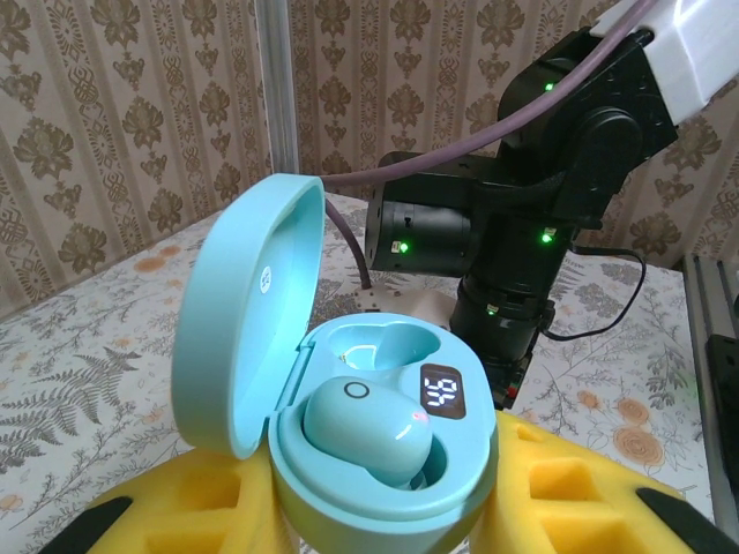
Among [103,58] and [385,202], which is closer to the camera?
[385,202]

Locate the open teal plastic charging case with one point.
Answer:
(245, 326)

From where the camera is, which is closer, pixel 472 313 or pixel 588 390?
pixel 472 313

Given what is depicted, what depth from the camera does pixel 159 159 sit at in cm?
68.4

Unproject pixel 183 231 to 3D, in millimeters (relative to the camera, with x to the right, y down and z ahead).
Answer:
(-299, -73, 704)

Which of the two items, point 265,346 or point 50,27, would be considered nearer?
point 265,346

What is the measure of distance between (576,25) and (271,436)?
2.298 feet

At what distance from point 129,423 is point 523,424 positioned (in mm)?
411

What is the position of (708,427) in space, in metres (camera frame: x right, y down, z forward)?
(0.302, 0.135, 0.401)

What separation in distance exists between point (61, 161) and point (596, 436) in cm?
67.4

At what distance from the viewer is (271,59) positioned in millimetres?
814

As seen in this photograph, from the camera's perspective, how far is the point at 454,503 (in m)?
0.06

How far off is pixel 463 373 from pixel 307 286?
0.04 m

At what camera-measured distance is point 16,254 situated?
1.775 ft

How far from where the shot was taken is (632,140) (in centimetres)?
21.6

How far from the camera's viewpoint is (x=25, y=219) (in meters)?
0.54

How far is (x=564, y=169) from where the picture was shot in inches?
8.85

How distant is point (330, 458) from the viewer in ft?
0.22
